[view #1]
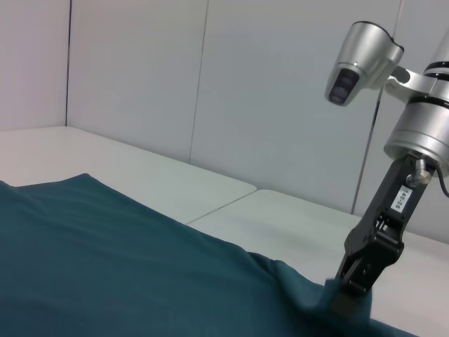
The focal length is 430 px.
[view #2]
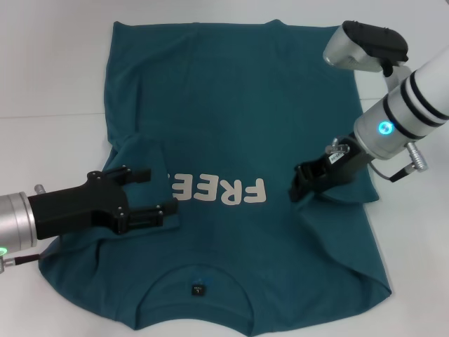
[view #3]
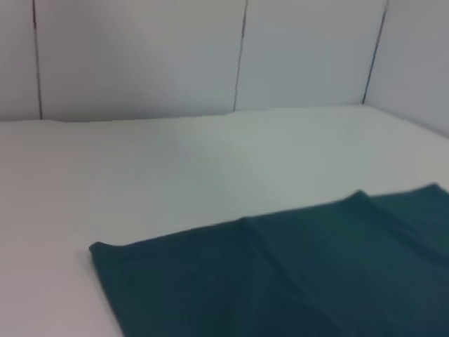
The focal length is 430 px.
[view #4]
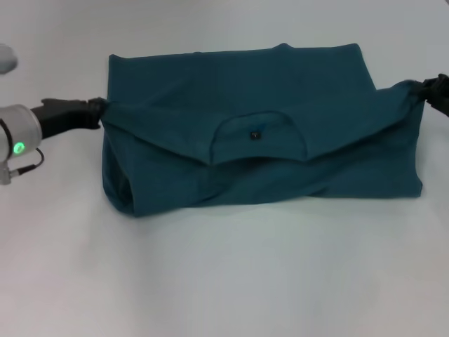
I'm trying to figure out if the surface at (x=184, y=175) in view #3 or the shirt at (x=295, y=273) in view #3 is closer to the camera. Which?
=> That would be the shirt at (x=295, y=273) in view #3.
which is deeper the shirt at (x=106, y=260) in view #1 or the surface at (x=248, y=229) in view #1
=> It's the surface at (x=248, y=229) in view #1.
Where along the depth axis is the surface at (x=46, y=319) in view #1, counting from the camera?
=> Maybe 15.5 inches.
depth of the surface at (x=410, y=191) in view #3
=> 25.3 inches.
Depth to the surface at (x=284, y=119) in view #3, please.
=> Roughly 35.8 inches from the viewpoint.
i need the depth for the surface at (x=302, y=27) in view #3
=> 36.0 inches.
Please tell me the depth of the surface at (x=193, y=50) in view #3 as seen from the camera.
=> Roughly 32.5 inches.
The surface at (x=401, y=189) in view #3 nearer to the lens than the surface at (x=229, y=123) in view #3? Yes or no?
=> Yes
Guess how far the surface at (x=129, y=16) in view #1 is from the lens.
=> Depth: 38.6 inches.
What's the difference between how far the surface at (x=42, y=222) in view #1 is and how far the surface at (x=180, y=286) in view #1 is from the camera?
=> Approximately 3.9 inches.
